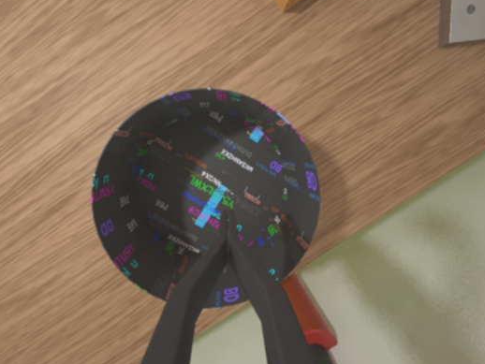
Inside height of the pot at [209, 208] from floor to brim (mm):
90 millimetres
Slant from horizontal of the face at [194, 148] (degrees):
0 deg
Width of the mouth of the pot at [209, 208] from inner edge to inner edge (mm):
206 millimetres
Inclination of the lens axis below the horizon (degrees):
77 deg
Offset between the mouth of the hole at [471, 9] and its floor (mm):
5 millimetres
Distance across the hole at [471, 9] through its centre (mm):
12 millimetres
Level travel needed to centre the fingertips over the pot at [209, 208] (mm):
16 millimetres
